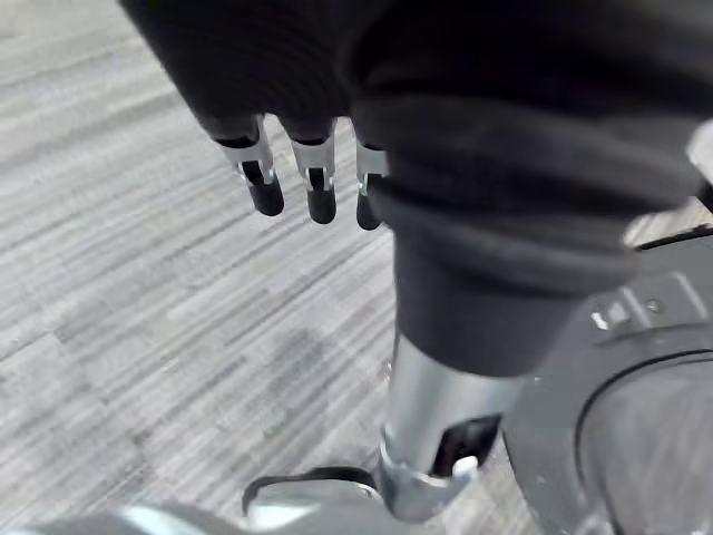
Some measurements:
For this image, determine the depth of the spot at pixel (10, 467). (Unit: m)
0.404
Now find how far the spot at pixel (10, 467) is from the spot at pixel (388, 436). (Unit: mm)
575
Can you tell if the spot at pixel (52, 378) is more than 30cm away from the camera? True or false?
True
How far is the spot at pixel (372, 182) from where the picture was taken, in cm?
7.0
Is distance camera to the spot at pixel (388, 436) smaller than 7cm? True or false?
False
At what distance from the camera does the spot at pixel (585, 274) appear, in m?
0.055
